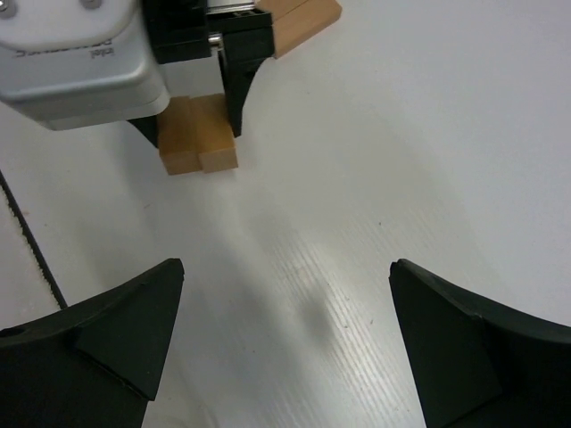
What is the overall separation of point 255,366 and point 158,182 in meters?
0.161

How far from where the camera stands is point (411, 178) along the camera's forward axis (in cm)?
29.1

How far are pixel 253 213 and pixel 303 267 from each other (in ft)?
0.191

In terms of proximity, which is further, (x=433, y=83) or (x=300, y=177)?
(x=433, y=83)

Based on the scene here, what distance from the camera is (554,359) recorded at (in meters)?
0.058

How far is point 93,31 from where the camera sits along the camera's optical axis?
8.3 cm

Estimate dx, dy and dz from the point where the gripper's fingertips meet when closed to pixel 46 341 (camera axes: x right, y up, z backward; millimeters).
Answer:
(-46, -3, 80)

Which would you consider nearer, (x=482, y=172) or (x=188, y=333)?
(x=188, y=333)

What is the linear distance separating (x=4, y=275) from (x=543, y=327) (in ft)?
1.060

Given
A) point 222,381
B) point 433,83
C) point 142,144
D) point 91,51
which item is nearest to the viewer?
point 91,51

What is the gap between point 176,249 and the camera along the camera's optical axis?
0.887 ft

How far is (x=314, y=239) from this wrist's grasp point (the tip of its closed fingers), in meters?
0.130

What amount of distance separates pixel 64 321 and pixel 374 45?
0.322 m

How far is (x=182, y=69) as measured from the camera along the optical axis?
11.93 inches

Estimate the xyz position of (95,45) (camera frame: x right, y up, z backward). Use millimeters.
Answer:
(-48, 42, -84)

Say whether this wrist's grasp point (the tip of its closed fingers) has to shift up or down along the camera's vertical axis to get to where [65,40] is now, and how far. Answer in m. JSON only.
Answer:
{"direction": "up", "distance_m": 0.064}

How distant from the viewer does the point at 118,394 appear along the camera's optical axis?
0.095 metres

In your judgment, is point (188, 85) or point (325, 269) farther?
point (188, 85)

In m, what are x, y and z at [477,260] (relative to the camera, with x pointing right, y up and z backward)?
(0.149, -0.034, -0.279)

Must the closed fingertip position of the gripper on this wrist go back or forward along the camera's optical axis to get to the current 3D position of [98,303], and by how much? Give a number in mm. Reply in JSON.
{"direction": "back", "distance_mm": 52}

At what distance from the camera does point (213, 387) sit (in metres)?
0.251

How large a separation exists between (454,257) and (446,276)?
0.017 m

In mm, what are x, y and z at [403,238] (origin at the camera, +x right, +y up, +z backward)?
(89, -16, -280)

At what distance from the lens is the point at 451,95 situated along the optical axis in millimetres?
310

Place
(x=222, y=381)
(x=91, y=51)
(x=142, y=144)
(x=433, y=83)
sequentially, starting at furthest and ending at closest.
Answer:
1. (x=433, y=83)
2. (x=142, y=144)
3. (x=222, y=381)
4. (x=91, y=51)

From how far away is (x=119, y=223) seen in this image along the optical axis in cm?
27.3

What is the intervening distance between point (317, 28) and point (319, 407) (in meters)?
0.311
